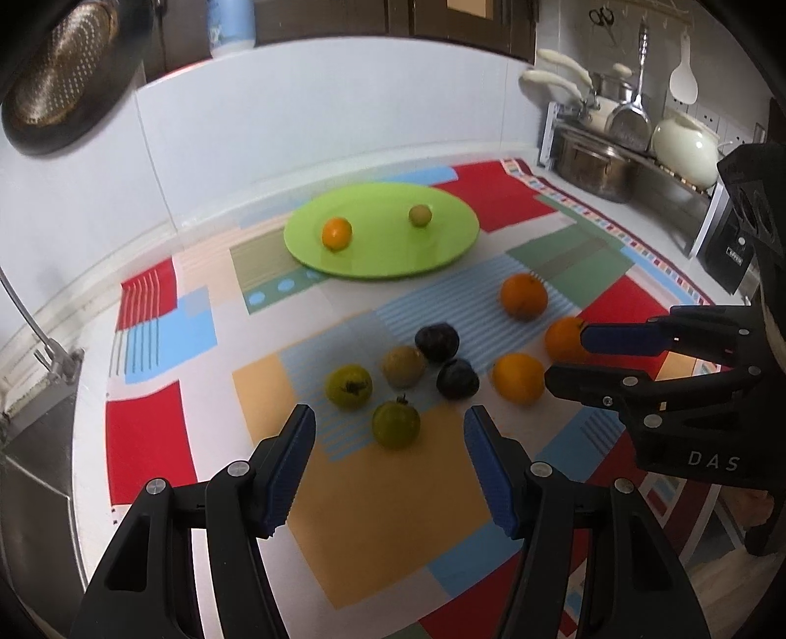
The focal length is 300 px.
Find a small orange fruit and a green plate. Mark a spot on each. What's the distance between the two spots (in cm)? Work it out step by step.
Small orange fruit: pixel (337, 233), depth ≈ 29.0 cm
Green plate: pixel (442, 250), depth ≈ 28.5 cm
Gap across the image ≈ 10.6 cm
Depth gap = 29.0 − 28.5 = 0.5 cm
Straight-line distance = √(gap across the image² + depth gap²) = √(10.6² + 0.5²) = 10.6 cm
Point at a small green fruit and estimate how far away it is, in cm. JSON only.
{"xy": [420, 215], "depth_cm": 31.3}
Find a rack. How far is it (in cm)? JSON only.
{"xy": [613, 143], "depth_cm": 36.5}
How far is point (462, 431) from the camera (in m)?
0.18
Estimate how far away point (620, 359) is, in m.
0.21
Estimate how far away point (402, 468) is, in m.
0.16
